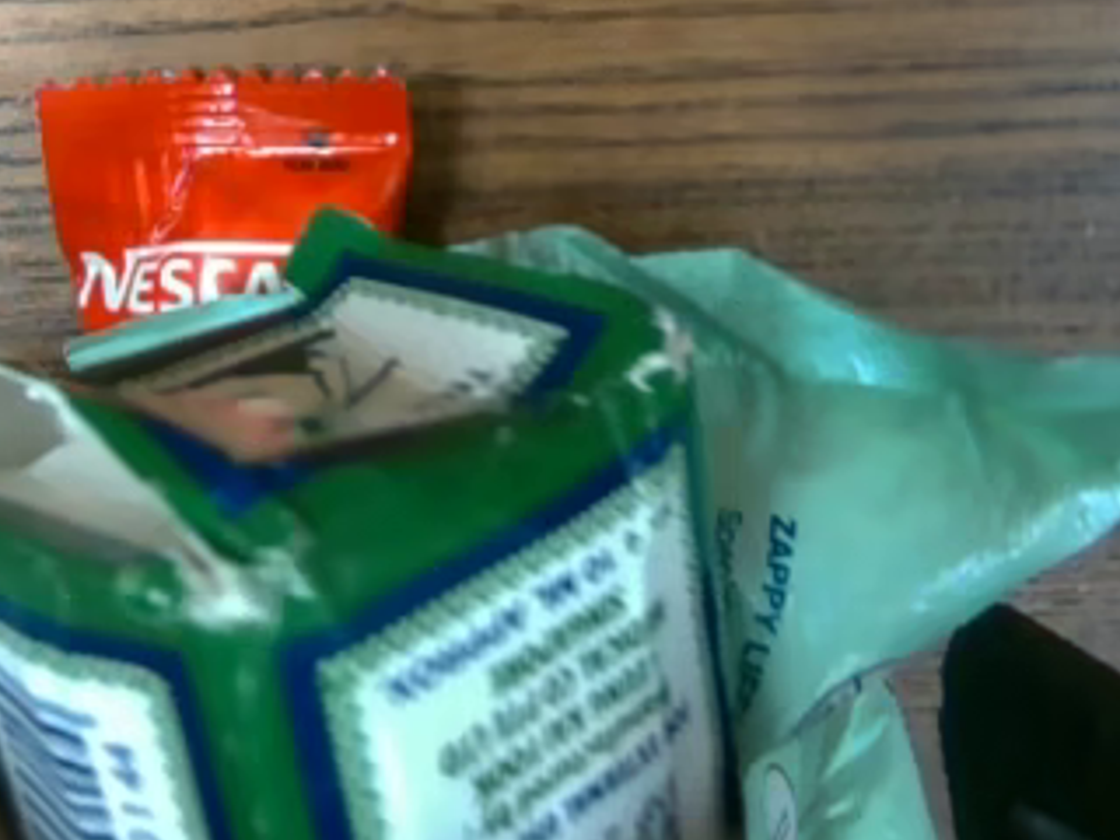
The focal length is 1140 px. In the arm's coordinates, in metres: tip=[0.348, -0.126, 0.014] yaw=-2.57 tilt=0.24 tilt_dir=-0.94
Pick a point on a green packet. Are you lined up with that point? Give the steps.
Green packet: at (309, 554)
Going straight down, the gripper lands at: (402, 538)
Gap right in the image ≈ -0.003 m
Gap up in the image ≈ 0.032 m
Image right, in the arm's axes = (cos(yaw), sin(yaw)) = (cos(-2.57), sin(-2.57)) = (-0.841, -0.541)
Image up, in the arm's axes = (-sin(yaw), cos(yaw)) = (0.541, -0.841)
Move = gap right × image right + gap up × image up = -0.003 × (-0.841, -0.541) + 0.032 × (0.541, -0.841) = (0.020, -0.025) m
New position = tip + move = (0.348, -0.126) + (0.020, -0.025) = (0.368, -0.151) m
Length of the move = √(0.020² + (-0.025)²) = 0.032 m
Lined up (within 0.02 m)? 0.032 ≥ 0.02, so no
